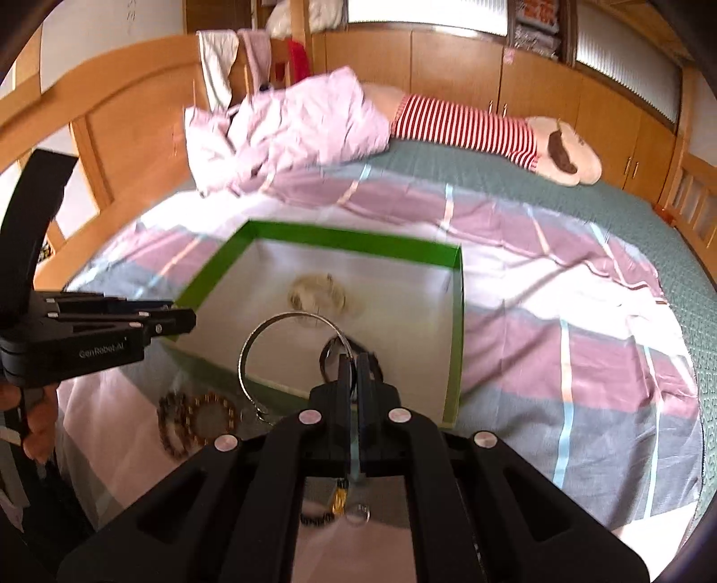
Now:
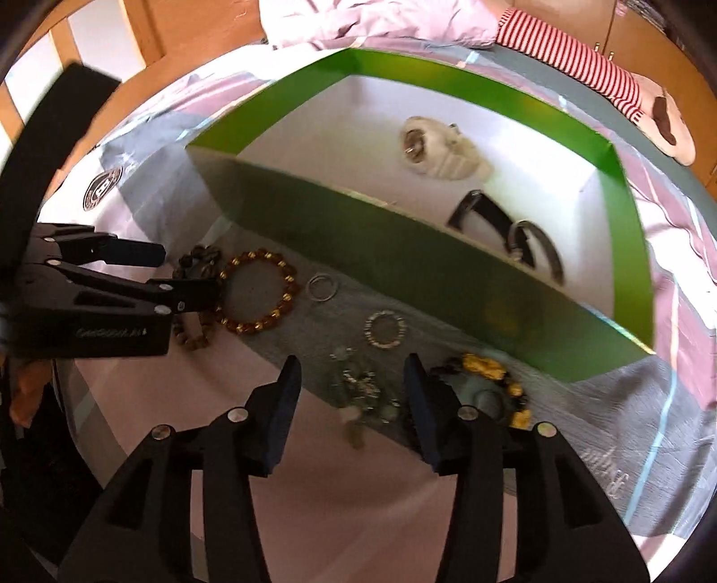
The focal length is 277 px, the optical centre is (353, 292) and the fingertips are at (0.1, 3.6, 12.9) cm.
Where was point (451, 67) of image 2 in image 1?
[325, 225]
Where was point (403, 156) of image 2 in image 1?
[292, 314]
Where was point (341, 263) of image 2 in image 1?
[259, 399]
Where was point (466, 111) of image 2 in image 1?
[341, 259]
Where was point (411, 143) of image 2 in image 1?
[294, 305]
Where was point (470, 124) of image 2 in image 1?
[344, 269]
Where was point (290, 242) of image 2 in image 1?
[227, 388]
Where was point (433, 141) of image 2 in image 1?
[306, 304]
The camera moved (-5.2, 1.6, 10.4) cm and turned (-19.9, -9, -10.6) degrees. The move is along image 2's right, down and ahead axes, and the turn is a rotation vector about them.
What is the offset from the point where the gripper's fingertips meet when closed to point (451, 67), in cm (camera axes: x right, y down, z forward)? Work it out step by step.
In image 1: (325, 225)
Lens distortion: too large to triangulate
Depth by eye ≈ 17.3 cm
Right of the camera ≈ 8.7 cm
Down from the camera ≈ -19.9 cm
From the fingertips = (right, down, depth) − fingertips = (8.7, -19.9, 17.3) − (0.1, 3.6, 12.9) = (8.6, -23.5, 4.4) cm
Between the fingers? no
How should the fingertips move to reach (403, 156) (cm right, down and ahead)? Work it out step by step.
In image 1: (292, 314)
Lens distortion: too large to triangulate
Depth by eye ≈ 19.9 cm
Right of the camera ≈ 4.0 cm
Down from the camera ≈ -10.8 cm
From the fingertips = (right, down, depth) − fingertips = (4.0, -10.8, 19.9) − (0.1, 3.6, 12.9) = (3.9, -14.4, 7.0) cm
Between the fingers? no
